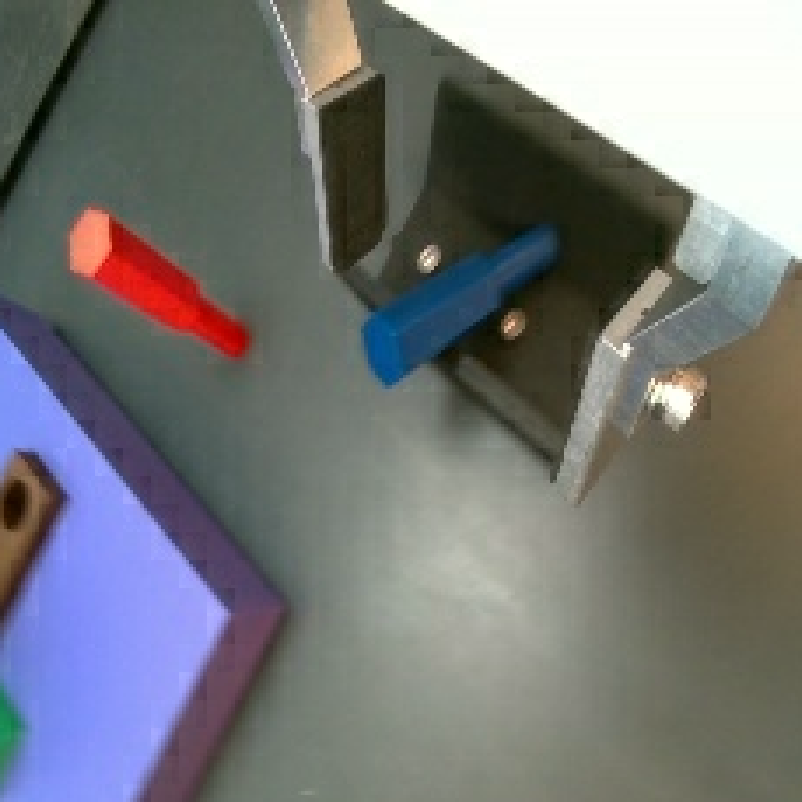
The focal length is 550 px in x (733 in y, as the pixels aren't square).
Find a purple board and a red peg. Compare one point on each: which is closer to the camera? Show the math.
Purple board: pixel (138, 632), depth ~ 24.6 cm
Red peg: pixel (106, 253), depth ~ 21.6 cm
Depths: 21.6 < 24.6
Closer: red peg
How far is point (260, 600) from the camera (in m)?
0.267
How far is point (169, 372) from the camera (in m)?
0.325
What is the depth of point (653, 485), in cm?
24.5
